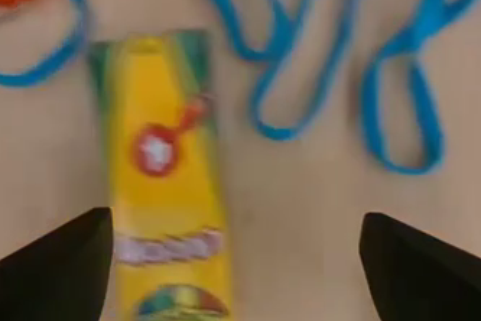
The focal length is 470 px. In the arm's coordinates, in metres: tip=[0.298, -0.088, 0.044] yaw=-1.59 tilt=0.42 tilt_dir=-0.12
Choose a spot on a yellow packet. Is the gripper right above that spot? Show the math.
Yellow packet: at (162, 208)
Spot straight below the gripper: (224, 223)
Error right in the picture ≈ -0.016 m
Error up in the picture ≈ 0.004 m
Picture right, in the arm's axes = (cos(yaw), sin(yaw)) = (cos(-1.59), sin(-1.59)) = (-0.019, -1.000)
Picture up, in the arm's axes = (-sin(yaw), cos(yaw)) = (1.000, -0.019)
Move = error right · picture right + error up · picture up = -0.016 · (-0.019, -1.000) + 0.004 · (1.000, -0.019) = (0.004, 0.016) m
Target = tip + move = (0.298, -0.088) + (0.004, 0.016) = (0.302, -0.072) m
Distance to move = √(0.004² + 0.016²) = 0.016 m
Lined up (within 0.02 m)? 0.016 < 0.02, so yes
